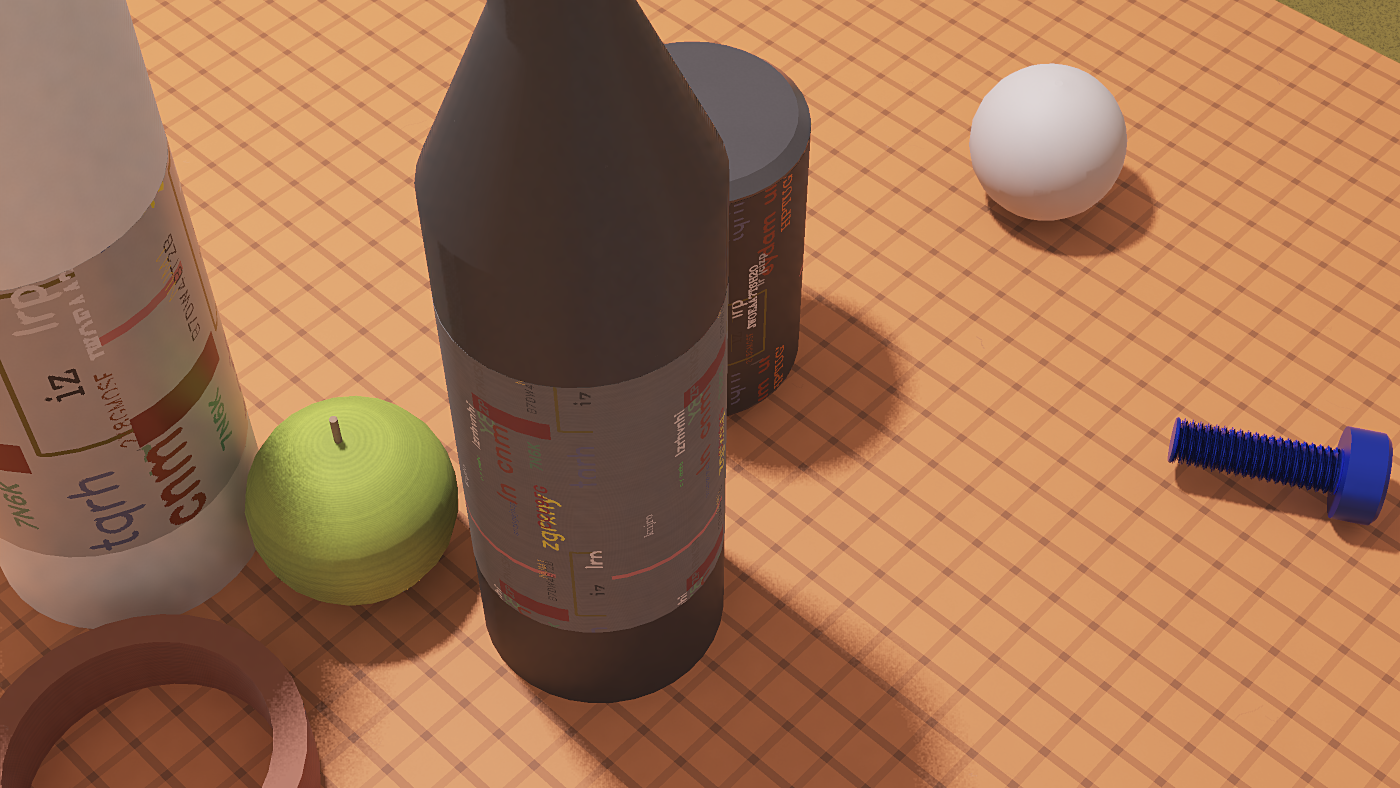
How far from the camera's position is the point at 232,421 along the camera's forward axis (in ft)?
1.886

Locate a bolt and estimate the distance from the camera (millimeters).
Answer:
(1296,463), 609 millimeters

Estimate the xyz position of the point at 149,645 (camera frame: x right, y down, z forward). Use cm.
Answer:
(-16.4, 7.5, 56.4)

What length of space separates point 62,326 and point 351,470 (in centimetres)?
10.1

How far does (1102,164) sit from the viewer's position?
2.203 ft

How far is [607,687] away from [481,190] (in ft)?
0.642

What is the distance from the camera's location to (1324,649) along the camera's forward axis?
23.16 inches

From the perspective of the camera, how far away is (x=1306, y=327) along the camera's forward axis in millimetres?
673

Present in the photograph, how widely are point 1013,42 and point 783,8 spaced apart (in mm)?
96

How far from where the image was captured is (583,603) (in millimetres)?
534

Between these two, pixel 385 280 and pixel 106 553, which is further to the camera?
pixel 385 280

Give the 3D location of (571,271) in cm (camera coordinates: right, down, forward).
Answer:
(-2.9, -2.8, 43.1)

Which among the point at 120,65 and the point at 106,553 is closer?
the point at 120,65

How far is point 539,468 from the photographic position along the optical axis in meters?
0.488

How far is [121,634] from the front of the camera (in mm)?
564

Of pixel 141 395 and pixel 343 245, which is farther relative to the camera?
pixel 343 245

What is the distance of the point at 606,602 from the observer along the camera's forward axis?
53.4 cm

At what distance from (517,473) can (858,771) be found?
0.148m
